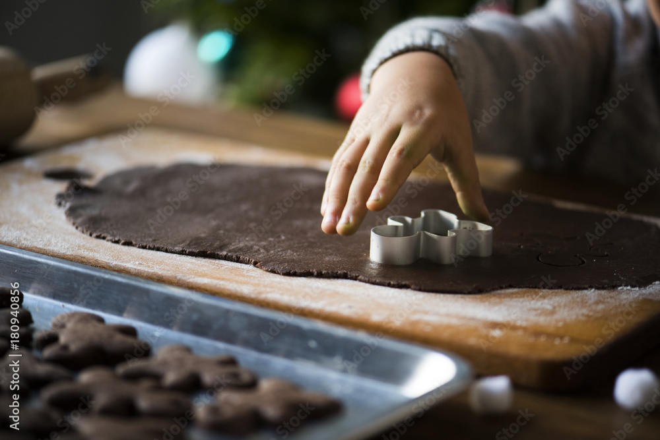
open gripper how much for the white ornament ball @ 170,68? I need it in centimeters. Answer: roughly 8.0 centimeters
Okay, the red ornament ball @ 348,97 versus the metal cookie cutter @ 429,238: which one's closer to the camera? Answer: the metal cookie cutter
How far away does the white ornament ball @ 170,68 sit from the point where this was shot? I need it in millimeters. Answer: roughly 1060 millimeters
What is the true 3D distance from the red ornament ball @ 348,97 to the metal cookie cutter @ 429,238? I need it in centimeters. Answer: roughly 56.1 centimeters
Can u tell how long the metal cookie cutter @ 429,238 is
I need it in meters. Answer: roughly 0.060 meters
